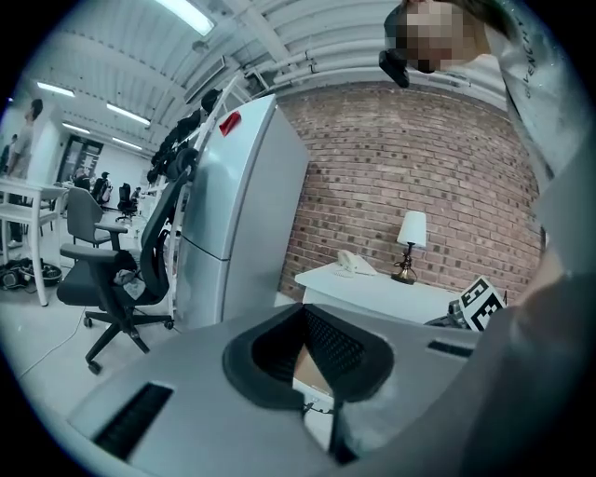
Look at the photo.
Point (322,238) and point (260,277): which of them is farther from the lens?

Point (322,238)

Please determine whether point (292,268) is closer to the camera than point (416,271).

No

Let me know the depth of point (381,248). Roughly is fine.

80 centimeters

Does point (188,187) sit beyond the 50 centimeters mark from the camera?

Yes

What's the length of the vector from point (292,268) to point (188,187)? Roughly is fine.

92 centimeters

